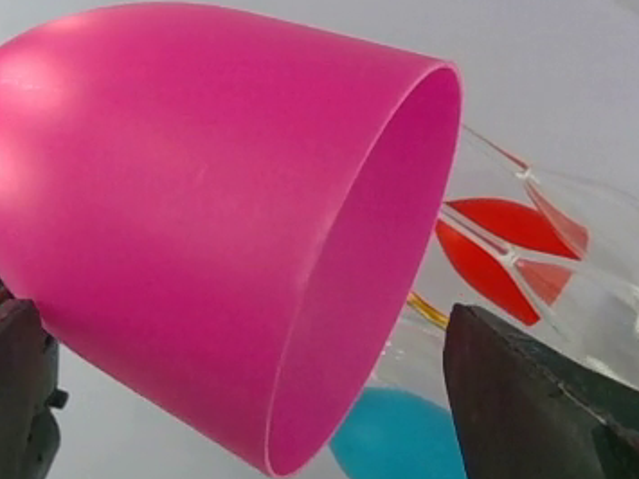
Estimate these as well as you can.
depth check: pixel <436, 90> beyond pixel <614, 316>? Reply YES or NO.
NO

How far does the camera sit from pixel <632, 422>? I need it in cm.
approximately 9.1 centimeters

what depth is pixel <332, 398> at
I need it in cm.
approximately 16.9 centimeters

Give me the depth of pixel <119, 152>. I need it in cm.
approximately 12.7 centimeters

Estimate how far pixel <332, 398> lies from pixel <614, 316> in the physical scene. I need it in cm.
approximately 37.0 centimeters

